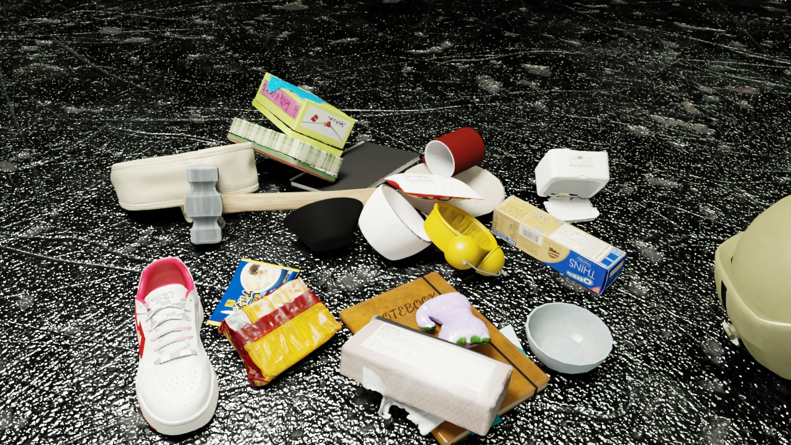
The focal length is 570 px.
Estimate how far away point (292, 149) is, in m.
0.984
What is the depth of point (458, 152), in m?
0.996
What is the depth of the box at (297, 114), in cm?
112.5
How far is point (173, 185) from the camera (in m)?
0.897
